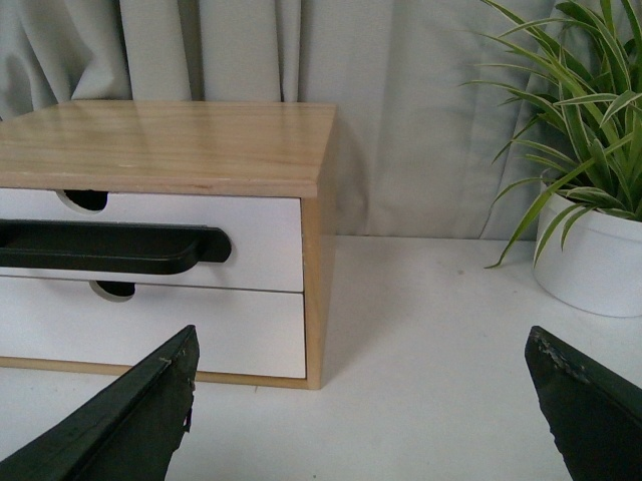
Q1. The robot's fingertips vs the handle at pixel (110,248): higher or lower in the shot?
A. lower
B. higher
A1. A

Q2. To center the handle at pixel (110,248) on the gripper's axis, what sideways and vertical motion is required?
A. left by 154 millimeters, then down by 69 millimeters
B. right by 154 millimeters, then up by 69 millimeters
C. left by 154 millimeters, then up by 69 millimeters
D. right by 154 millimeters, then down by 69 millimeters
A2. A

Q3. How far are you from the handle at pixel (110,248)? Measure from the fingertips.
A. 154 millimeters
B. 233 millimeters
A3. B

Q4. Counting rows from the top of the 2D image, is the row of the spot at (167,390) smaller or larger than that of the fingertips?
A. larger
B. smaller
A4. A

